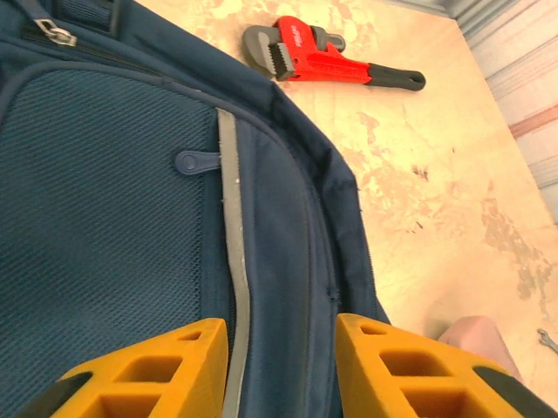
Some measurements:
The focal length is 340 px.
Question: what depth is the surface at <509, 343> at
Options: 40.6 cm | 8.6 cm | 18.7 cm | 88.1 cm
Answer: 40.6 cm

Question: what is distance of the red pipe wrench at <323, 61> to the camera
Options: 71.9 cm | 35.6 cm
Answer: 35.6 cm

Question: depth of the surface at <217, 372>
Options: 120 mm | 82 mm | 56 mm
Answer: 82 mm

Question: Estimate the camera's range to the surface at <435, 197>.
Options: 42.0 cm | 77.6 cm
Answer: 42.0 cm

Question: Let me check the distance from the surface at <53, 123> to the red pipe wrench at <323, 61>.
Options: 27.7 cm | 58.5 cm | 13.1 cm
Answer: 27.7 cm

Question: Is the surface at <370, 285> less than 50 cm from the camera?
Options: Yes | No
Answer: Yes

